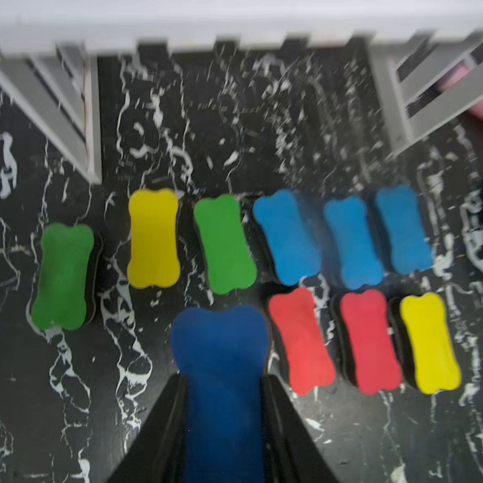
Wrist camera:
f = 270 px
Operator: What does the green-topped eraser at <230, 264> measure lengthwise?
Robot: 6.9 cm
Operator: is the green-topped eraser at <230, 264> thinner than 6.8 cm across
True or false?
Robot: True
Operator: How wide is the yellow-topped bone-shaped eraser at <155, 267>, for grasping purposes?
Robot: 3.3 cm
